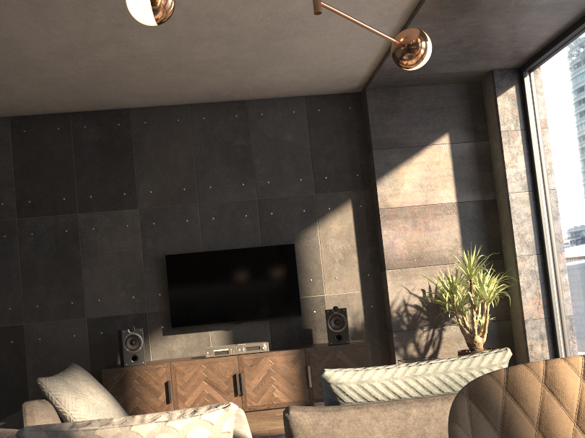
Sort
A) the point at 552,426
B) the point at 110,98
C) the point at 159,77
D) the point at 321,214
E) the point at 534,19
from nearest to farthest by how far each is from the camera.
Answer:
1. the point at 552,426
2. the point at 534,19
3. the point at 159,77
4. the point at 110,98
5. the point at 321,214

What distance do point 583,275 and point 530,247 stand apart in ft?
2.11

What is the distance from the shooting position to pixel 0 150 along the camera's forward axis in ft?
20.2

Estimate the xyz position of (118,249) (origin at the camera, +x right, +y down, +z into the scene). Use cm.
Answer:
(-169, 30, 615)

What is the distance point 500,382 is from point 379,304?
217 inches

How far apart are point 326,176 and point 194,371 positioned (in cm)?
235

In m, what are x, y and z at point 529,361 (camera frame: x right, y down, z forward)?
(2.20, 1.32, 5.92)

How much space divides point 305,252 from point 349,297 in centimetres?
63

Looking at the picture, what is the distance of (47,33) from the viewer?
460 centimetres

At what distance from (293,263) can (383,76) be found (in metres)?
1.96

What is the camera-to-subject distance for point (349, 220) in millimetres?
6459

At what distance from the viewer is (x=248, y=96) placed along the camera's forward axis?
6.42m

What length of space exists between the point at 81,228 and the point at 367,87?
312 cm

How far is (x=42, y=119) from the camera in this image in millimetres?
6249

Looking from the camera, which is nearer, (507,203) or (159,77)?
(159,77)

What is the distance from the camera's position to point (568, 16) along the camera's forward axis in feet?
17.3

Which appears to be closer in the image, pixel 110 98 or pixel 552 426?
pixel 552 426

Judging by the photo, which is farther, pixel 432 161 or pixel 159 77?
pixel 432 161

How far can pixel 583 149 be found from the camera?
5421mm

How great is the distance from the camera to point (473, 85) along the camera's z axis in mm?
6610

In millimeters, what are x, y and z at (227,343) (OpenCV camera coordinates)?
(-638, 1219, 6141)

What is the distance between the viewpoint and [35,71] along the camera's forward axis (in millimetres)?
5225

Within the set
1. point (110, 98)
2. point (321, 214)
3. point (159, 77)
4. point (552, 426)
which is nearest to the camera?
point (552, 426)
